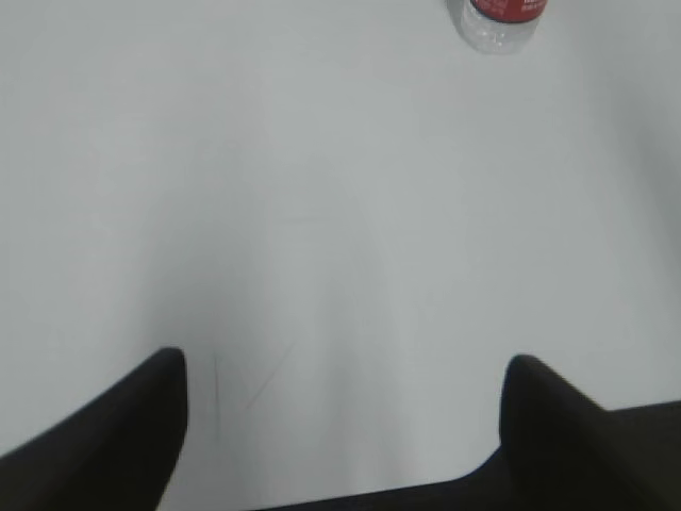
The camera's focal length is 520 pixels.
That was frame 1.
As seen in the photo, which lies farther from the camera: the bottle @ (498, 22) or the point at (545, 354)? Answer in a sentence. The farther one is the bottle @ (498, 22).
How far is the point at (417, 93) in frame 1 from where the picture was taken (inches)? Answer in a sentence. It's about 15.7 inches away.
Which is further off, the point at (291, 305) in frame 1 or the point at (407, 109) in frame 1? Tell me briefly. Farther: the point at (407, 109) in frame 1
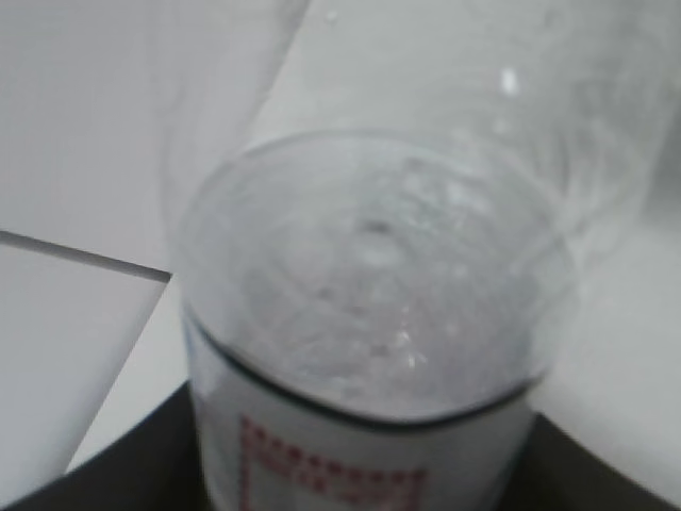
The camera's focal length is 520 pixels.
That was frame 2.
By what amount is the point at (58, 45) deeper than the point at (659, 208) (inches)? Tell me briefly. Close to 2.8 inches.
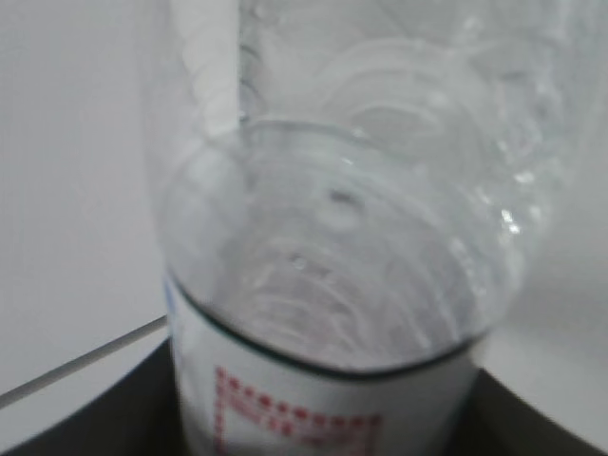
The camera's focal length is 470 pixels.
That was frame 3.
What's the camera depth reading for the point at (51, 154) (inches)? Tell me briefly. 11.9 inches or so.
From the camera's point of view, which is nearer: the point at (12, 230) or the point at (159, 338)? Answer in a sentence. The nearer one is the point at (12, 230).
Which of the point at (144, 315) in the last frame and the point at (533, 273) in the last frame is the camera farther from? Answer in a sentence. That would be the point at (144, 315) in the last frame.
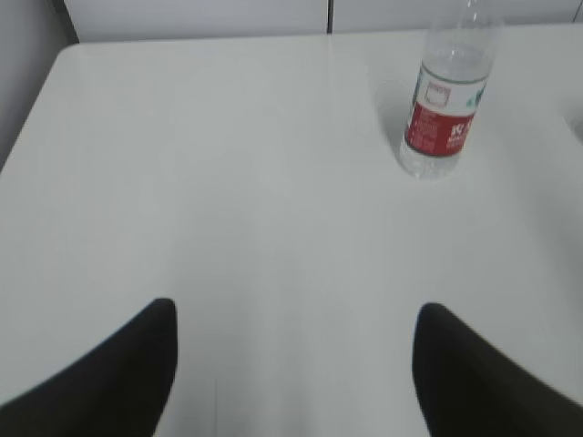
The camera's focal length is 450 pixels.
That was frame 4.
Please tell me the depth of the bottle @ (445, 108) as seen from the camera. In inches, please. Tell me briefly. Roughly 16.3 inches from the viewpoint.
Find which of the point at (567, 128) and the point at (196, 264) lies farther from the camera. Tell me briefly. Looks like the point at (567, 128).
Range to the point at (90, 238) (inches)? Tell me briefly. About 16.7 inches from the camera.
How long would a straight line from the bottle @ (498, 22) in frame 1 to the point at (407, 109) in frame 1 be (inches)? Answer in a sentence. I'd say 3.5 inches.
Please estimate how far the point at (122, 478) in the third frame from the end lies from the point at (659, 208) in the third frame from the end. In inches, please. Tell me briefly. About 8.0 inches.
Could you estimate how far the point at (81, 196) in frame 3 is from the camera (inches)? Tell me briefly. About 12.2 inches from the camera.
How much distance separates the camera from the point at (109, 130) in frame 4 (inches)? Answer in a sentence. It's about 21.0 inches away.
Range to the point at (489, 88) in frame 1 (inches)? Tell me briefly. Maybe 15.9 inches.
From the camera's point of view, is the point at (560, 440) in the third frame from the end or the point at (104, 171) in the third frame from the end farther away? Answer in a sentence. The more distant is the point at (104, 171) in the third frame from the end.
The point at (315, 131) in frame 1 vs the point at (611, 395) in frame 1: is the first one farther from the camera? yes
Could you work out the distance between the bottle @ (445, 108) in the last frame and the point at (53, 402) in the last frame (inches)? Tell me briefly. approx 15.9 inches
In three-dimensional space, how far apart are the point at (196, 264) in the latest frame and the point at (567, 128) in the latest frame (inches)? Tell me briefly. Estimated: 17.9 inches.
